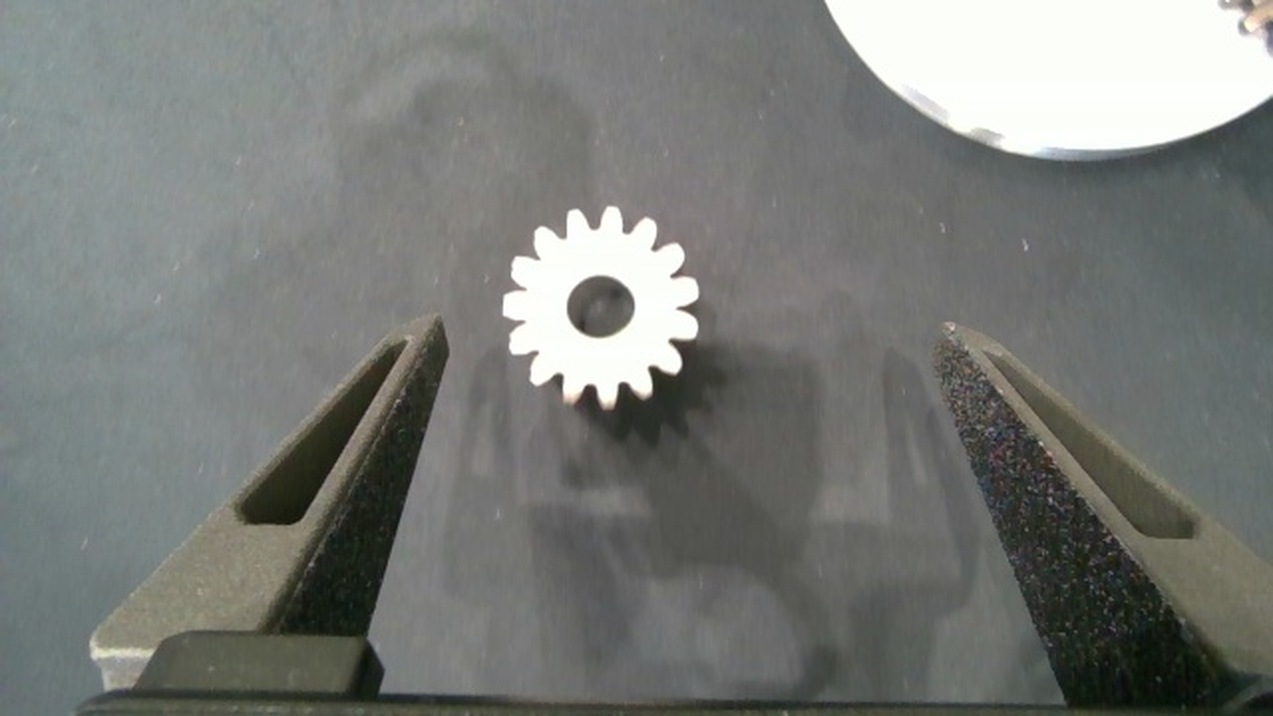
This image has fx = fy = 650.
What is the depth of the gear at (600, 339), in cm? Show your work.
Actual size ≈ 4.1 cm
Edges: (600, 217), (600, 406)
Size in pixels = 406 - 217 = 189 px
Depth = focal length * actual size / size in pixels = 650 * 4.1 / 189 = 14.1 cm
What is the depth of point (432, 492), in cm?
16.4
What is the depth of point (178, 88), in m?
0.17
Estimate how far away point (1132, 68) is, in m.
0.16
